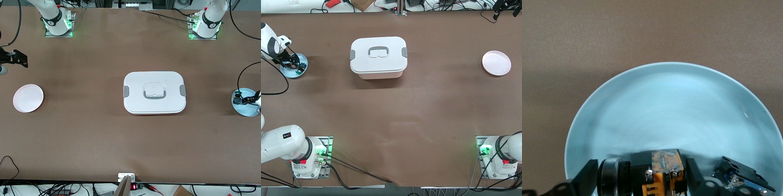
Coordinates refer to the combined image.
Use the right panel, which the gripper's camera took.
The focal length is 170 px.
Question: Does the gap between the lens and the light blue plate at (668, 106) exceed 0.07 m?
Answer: Yes.

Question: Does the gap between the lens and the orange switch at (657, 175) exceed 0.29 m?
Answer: No.

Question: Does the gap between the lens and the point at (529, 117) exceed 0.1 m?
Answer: Yes.

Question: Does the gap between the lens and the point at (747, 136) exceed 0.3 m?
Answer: No.

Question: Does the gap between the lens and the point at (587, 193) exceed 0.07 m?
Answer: Yes.

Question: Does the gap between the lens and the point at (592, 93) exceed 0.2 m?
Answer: No.

